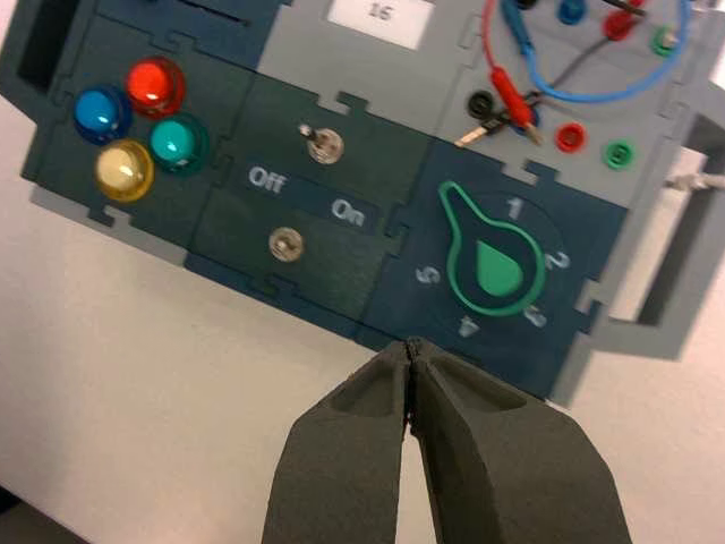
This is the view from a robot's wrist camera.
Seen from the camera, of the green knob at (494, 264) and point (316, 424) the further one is the green knob at (494, 264).
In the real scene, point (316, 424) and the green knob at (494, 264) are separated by 149 millimetres, point to point.
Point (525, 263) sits 212 millimetres from the camera.
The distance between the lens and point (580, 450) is 74 millimetres.
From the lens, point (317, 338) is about 337 millimetres away.
